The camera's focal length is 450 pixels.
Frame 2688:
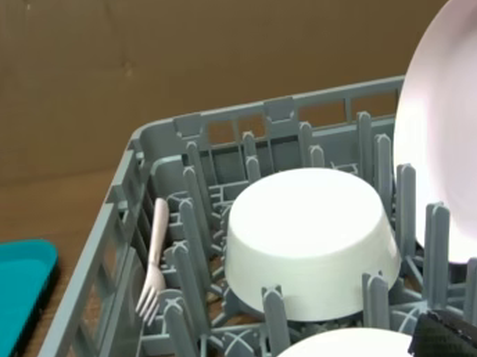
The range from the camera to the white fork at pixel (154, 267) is thirty-seven centimetres.
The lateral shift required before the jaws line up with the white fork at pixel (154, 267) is four centimetres left.
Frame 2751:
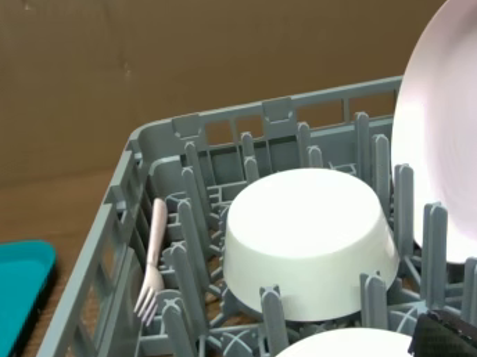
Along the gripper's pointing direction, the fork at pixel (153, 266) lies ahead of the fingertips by twenty-four centimetres.
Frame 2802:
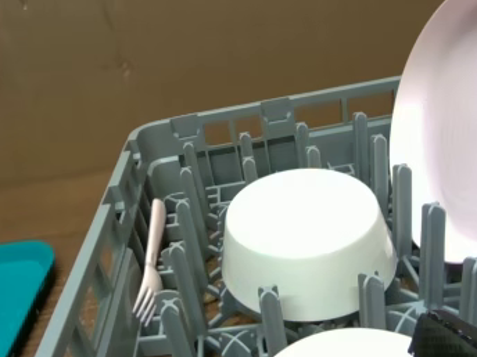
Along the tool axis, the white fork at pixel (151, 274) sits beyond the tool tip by twenty-two centimetres.
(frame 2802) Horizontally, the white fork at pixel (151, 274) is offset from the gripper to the left.
